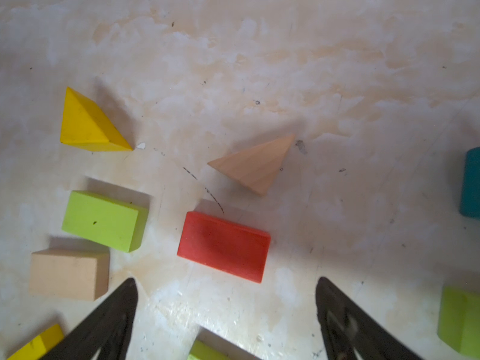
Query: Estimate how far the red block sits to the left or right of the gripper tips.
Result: Around 4 millimeters right.
